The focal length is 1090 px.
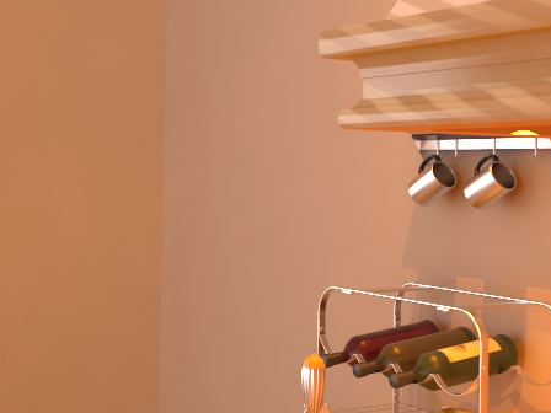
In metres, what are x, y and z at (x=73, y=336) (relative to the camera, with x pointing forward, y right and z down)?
(3.40, -0.62, 0.40)

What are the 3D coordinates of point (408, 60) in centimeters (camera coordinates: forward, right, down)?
(135, 17, -18)

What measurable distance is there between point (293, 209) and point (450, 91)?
5.17ft

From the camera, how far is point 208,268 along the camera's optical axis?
326 centimetres

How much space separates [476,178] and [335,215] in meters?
0.63

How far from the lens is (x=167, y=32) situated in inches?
138

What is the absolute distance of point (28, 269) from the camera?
10.9 ft

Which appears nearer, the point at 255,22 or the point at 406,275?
the point at 406,275

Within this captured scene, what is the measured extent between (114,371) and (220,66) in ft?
3.38

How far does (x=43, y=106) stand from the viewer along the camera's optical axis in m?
3.32

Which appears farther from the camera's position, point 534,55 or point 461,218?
point 461,218

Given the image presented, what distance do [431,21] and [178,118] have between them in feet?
7.35

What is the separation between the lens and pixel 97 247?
3.43 m

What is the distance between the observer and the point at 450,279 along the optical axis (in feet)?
7.58

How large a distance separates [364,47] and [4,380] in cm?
225

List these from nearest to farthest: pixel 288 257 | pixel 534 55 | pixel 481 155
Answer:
pixel 534 55, pixel 481 155, pixel 288 257

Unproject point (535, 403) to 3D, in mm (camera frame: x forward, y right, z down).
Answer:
(2094, 500, 379)

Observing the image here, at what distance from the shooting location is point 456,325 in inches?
90.2

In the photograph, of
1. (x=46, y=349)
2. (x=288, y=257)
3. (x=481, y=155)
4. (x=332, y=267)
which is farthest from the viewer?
(x=46, y=349)

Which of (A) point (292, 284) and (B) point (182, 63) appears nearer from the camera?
(A) point (292, 284)

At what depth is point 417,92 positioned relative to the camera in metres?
1.35

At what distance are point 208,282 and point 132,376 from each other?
474 mm

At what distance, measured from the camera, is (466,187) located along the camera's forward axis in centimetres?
212
